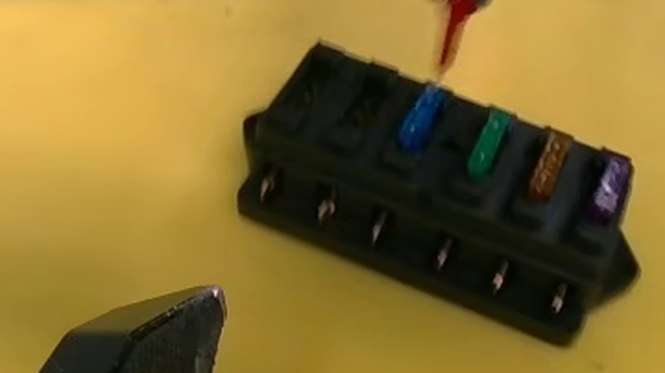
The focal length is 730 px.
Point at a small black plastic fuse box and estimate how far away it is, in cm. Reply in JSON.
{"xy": [523, 250], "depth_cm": 17.1}
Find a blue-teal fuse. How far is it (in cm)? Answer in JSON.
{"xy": [412, 135], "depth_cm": 17.6}
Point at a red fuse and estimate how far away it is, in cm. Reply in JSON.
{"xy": [544, 176], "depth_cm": 17.0}
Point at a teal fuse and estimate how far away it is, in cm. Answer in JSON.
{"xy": [483, 157], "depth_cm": 17.2}
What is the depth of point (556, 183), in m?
0.174
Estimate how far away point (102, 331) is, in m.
0.075
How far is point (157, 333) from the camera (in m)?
0.078
